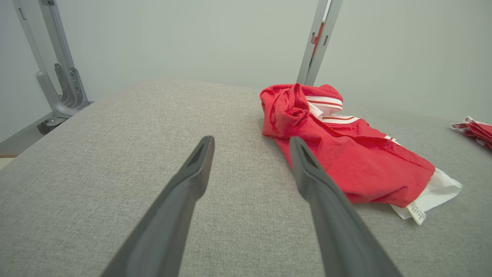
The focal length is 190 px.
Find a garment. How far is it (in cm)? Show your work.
Pixel: (346, 154)
Edge pixels: (263, 90), (410, 203)
Size in pixels = sqrt((410 - 263)**2 + (203 - 90)**2) = 185 px
Physical size ~ 23.8 cm
Distance from the camera = focal length * physical size / size in pixels = 190 * 23.8 / 185 = 24.4 cm
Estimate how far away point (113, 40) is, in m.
0.731
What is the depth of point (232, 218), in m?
0.196
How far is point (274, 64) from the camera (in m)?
0.756
